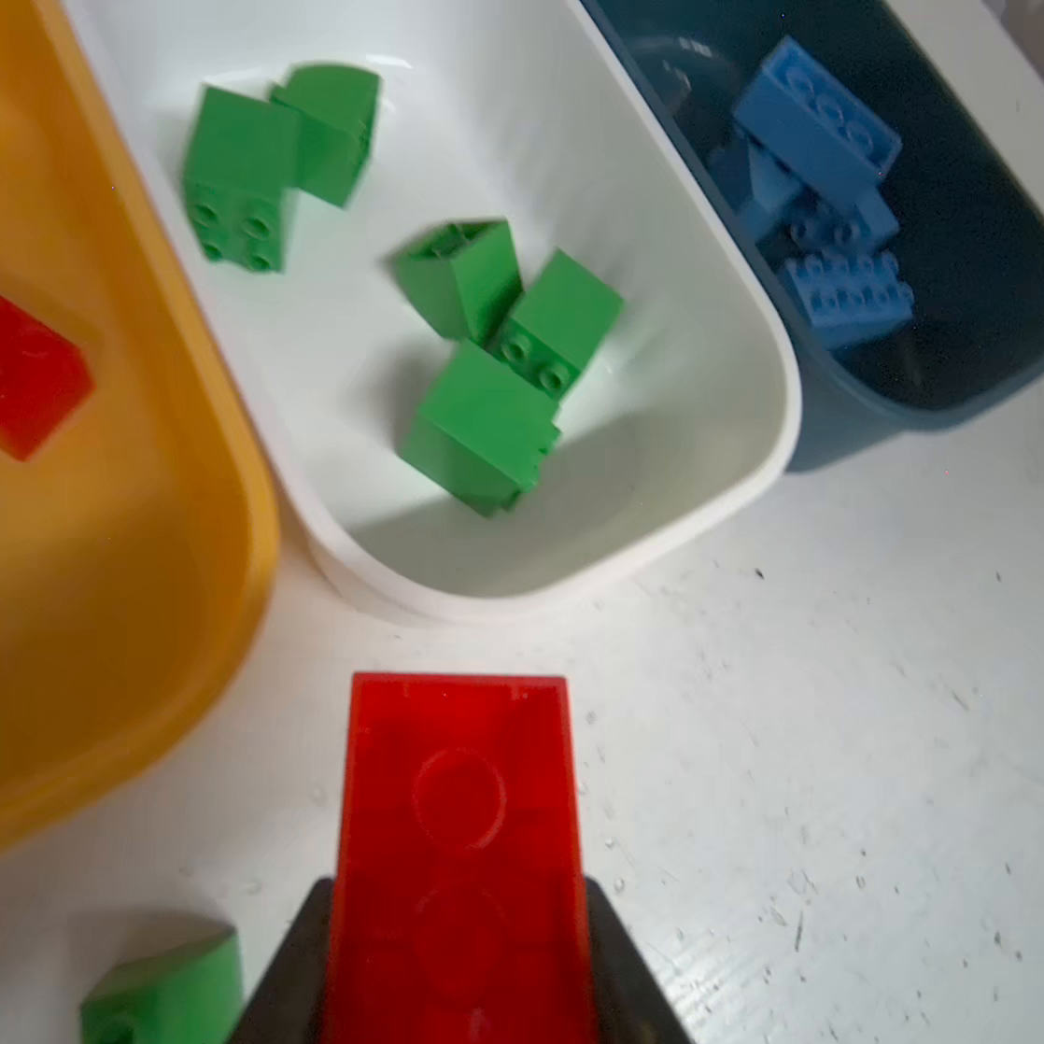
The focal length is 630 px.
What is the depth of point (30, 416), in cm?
17.8
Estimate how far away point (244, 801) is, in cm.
17.8
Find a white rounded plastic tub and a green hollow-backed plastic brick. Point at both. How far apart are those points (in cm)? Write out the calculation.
White rounded plastic tub: at (514, 130), depth ≈ 26.0 cm
Green hollow-backed plastic brick: at (246, 134), depth ≈ 20.5 cm
Offset in the image plane ≈ 9.9 cm
Depth offset = 26.0 - 20.5 = 5.5 cm
Distance = sqrt(offset in the image plane^2 + depth offset^2) = sqrt(9.9^2 + 5.5^2) = 11.3 cm
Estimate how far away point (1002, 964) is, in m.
0.227
